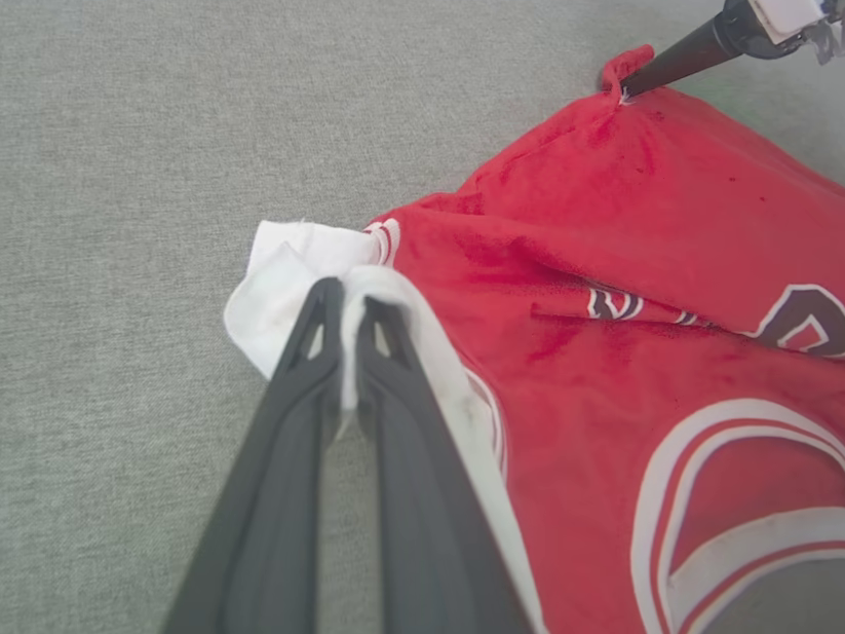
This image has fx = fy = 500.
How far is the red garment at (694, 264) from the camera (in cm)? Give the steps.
Physical size ≈ 27.5 cm
Edge pixels: (607, 71), (826, 557)
Size in the image = √((826 - 607)² + (557 - 71)²) = 533 px
Distance = focal length · physical size / size in the image = 500 · 27.5 / 533 = 25.8 cm
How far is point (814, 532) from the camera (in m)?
0.194
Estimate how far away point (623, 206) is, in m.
0.258
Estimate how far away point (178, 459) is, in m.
0.166
